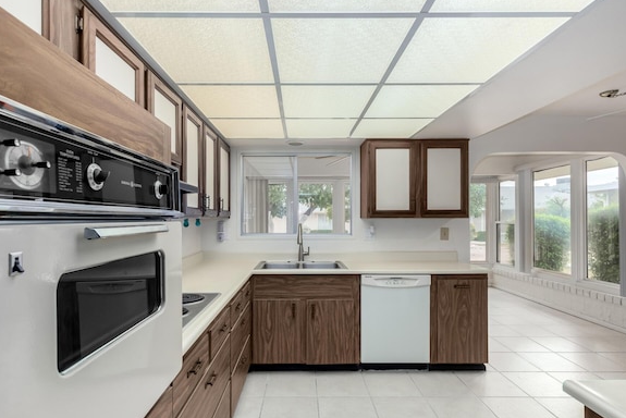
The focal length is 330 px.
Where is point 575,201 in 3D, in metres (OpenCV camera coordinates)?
(3.46, -0.09, 4.58)

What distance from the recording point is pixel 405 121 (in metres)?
2.73

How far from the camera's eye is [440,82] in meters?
1.97

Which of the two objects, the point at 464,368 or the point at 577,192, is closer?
the point at 464,368

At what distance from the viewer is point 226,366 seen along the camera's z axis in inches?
74.3

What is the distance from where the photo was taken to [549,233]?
505 centimetres

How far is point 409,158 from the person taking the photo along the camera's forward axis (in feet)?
10.8

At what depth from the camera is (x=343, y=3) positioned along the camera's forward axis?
1255 millimetres

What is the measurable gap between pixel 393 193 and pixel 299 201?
1089mm

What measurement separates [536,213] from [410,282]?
3.63 m

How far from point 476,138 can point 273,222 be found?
91.5 inches

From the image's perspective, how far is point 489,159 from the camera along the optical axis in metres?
5.56

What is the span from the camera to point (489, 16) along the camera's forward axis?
136 cm

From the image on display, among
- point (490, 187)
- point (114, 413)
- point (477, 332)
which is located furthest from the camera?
point (490, 187)

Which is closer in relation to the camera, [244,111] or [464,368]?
[244,111]

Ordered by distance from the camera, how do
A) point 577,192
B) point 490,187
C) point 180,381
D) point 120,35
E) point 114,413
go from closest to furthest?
point 114,413 < point 180,381 < point 120,35 < point 577,192 < point 490,187

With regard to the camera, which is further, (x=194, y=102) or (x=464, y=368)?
(x=464, y=368)

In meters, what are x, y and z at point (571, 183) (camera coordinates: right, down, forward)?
(3.47, -0.34, 4.67)

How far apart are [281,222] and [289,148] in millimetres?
845

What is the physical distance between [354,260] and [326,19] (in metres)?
2.56

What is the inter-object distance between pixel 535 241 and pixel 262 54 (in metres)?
5.40

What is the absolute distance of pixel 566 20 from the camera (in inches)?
54.9

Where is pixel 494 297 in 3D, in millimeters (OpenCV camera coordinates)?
(2904, 1426, 5455)
